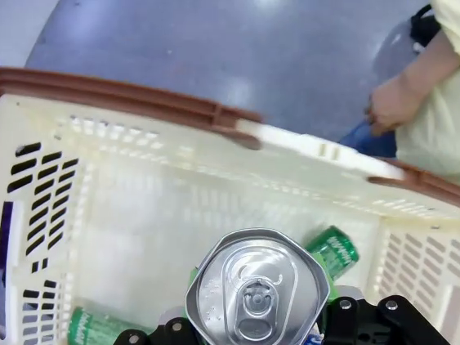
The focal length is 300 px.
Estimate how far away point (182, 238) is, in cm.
31.9
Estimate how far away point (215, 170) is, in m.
0.287
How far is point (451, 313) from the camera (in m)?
0.222
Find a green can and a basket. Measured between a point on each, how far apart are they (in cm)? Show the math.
Green can: pixel (332, 244), depth ≈ 30.7 cm
Basket: pixel (118, 180), depth ≈ 30.6 cm
Difference across the image ≈ 24.4 cm
Depth difference = 30.7 - 30.6 = 0.1 cm
Total distance = √(difference across the image² + depth difference²) = √(24.4² + 0.1²) = 24.4 cm
